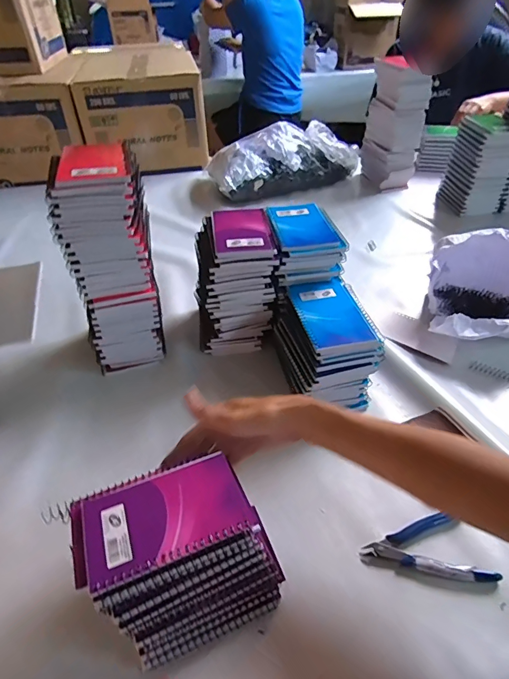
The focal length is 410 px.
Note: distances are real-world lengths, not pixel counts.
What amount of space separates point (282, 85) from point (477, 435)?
6.810 feet

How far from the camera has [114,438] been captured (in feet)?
1.819

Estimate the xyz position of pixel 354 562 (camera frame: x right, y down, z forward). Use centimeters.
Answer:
(10.1, 22.5, 41.5)

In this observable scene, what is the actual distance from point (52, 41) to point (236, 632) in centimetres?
162.1

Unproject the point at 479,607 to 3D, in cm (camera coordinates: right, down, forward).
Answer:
(21.1, 25.1, 38.4)

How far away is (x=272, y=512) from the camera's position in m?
0.450

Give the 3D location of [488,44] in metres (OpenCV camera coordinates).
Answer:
(0.756, -0.955, 1.325)

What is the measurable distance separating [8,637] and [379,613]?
34.0 centimetres

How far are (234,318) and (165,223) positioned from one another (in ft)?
1.684

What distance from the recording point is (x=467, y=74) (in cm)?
137.2

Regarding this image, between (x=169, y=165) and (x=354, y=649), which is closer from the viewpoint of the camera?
(x=354, y=649)

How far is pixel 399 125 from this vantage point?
1.011m

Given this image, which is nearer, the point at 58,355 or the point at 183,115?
the point at 58,355

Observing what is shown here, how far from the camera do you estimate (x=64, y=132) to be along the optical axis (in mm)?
1139

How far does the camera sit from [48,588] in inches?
15.95

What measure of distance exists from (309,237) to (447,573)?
430mm

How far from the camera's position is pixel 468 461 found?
1.090 feet

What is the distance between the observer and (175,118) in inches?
45.64

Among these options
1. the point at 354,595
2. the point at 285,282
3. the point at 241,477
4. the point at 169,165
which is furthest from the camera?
the point at 169,165

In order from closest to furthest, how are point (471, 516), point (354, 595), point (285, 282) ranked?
point (471, 516) < point (354, 595) < point (285, 282)

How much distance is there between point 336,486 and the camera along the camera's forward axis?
18.89 inches

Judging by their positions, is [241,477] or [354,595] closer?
[354,595]

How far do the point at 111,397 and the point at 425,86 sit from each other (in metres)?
0.988
